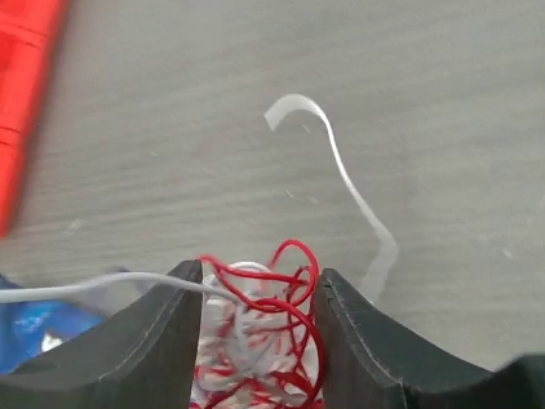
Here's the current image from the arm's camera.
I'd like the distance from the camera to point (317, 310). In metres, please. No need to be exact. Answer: The estimated depth of point (317, 310) from the camera is 0.14 metres.
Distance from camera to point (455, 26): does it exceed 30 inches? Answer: No.
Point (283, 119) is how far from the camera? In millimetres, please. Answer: In camera coordinates, point (283, 119) has a depth of 431 millimetres.
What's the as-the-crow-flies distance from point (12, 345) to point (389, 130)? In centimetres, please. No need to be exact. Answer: The distance from point (12, 345) to point (389, 130) is 37 centimetres.
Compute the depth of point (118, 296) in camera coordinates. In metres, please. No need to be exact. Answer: In this image, the depth of point (118, 296) is roughly 0.45 metres.
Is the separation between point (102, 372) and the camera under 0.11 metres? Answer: Yes.
